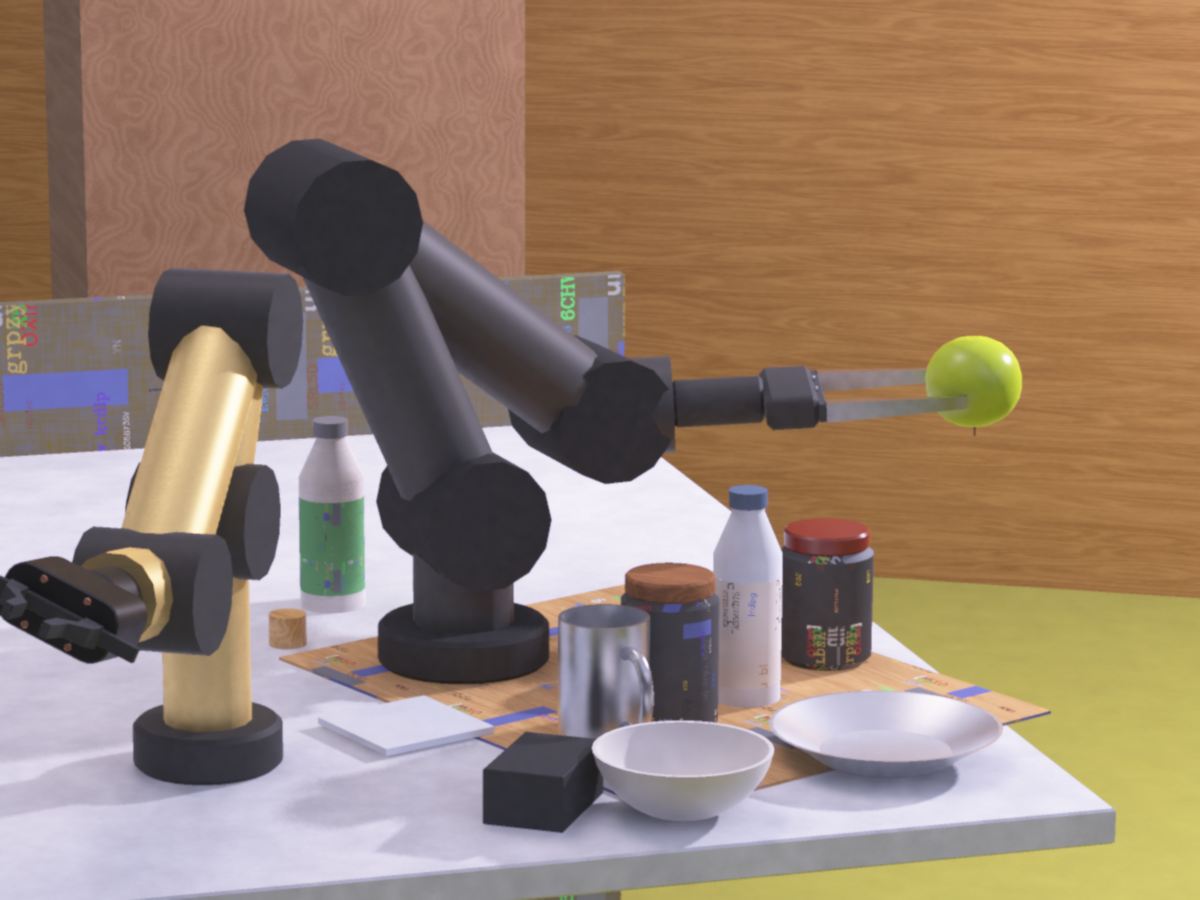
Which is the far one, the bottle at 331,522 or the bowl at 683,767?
Looks like the bottle.
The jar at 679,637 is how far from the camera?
That's 2.88 m.
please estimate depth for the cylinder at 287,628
It's roughly 3.14 m from the lens.
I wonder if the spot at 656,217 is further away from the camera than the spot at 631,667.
Yes
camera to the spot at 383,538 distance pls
3.49 m, roughly.
